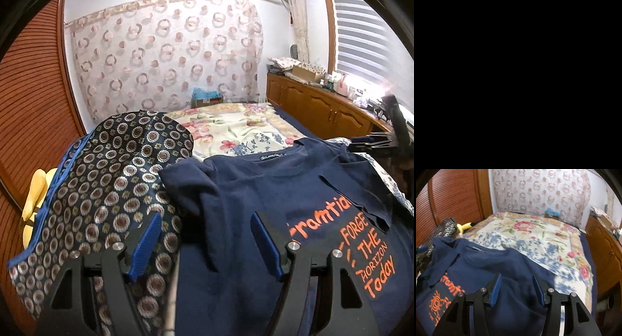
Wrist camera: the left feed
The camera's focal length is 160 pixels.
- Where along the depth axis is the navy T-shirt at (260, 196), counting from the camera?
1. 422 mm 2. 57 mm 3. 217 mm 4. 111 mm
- 3.
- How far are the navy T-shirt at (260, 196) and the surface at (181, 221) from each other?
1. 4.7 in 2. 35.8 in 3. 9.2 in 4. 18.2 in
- 1.
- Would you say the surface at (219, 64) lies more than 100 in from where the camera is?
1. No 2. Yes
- 1.
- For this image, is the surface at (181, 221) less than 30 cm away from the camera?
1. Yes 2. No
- 1.
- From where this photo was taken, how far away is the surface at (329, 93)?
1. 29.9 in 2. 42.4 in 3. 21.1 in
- 2.
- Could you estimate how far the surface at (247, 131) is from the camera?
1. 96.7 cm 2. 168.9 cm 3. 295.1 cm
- 1.
